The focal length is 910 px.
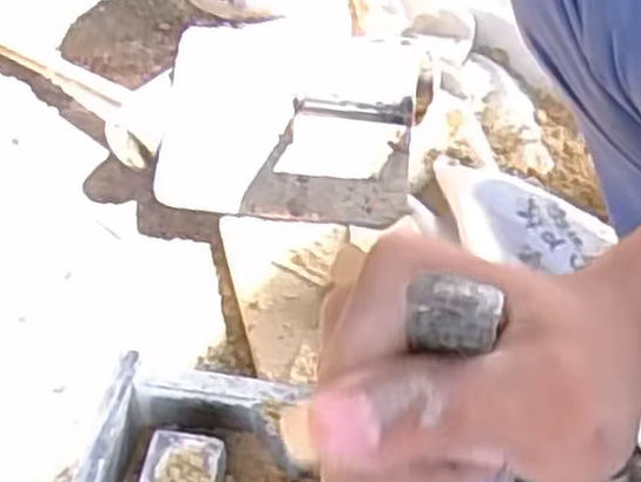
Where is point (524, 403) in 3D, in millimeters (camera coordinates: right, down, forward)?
(48, 37, 215)

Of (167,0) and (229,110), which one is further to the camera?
(167,0)

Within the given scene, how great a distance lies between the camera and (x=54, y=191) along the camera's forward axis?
77.7cm

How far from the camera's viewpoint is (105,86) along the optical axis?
32.54 inches

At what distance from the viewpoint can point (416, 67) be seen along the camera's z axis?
0.817 metres

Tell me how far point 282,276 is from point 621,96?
34.4 cm

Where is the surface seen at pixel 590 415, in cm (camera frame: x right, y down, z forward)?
(6.5, 4.2, 22.2)

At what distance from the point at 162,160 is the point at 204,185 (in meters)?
0.040

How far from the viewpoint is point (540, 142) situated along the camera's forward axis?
0.832 m

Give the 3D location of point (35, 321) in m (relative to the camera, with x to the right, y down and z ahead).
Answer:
(-0.213, 0.058, 0.698)

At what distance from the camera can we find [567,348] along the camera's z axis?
22.6cm

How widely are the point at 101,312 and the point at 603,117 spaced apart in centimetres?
42.6

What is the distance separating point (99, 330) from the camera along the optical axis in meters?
0.699

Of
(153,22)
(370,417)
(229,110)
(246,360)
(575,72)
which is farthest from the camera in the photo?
(153,22)

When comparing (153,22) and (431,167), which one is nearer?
(431,167)

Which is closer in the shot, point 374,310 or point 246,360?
point 374,310

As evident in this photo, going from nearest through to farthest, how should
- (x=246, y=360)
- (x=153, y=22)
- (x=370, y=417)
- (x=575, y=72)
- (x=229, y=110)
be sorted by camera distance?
(x=370, y=417), (x=575, y=72), (x=246, y=360), (x=229, y=110), (x=153, y=22)

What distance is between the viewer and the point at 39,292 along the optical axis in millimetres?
712

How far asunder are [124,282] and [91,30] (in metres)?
0.306

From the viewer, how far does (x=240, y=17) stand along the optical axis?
91.3cm

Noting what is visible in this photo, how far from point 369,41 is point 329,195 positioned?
16.8 cm

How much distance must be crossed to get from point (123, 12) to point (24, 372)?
0.410m

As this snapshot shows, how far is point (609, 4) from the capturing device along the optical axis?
0.395 metres
